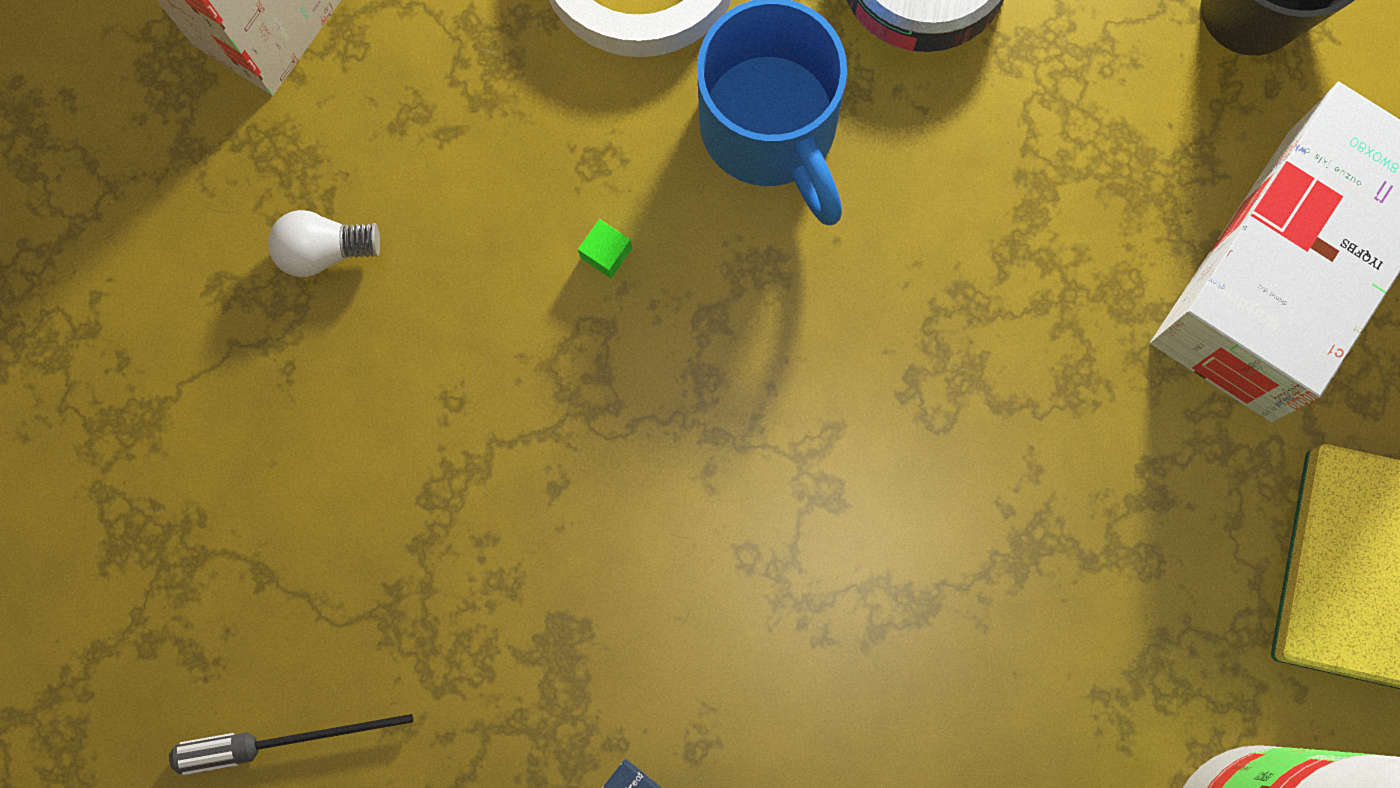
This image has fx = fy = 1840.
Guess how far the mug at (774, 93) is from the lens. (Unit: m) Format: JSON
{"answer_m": 0.923}
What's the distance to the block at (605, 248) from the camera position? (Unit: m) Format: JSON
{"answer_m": 0.896}
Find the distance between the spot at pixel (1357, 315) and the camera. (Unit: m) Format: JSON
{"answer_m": 0.828}
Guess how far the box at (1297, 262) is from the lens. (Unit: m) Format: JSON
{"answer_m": 0.832}
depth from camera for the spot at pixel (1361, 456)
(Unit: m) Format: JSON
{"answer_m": 0.869}
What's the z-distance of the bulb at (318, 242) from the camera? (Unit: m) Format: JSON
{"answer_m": 0.888}
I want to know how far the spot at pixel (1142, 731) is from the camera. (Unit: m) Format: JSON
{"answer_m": 0.873}
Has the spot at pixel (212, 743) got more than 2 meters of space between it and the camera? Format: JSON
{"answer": false}
